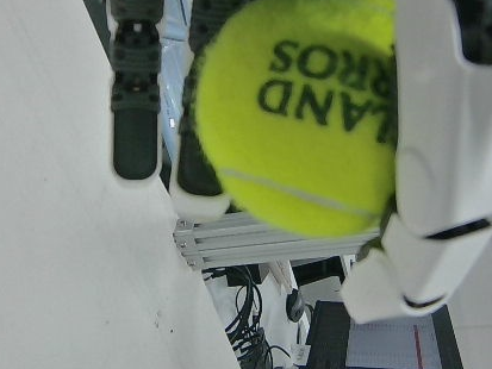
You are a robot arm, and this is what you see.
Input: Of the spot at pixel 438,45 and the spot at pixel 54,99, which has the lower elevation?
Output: spot at pixel 54,99
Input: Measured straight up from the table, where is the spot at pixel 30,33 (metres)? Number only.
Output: 0.000
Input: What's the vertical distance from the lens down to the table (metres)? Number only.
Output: 0.282
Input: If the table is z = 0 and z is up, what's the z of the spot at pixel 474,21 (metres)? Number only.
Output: 0.295
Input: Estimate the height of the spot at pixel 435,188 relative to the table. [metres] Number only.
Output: 0.286
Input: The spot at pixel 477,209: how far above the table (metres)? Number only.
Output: 0.292
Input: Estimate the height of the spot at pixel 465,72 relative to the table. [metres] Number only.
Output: 0.292
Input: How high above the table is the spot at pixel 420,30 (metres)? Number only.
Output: 0.288
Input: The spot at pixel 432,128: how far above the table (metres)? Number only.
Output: 0.287
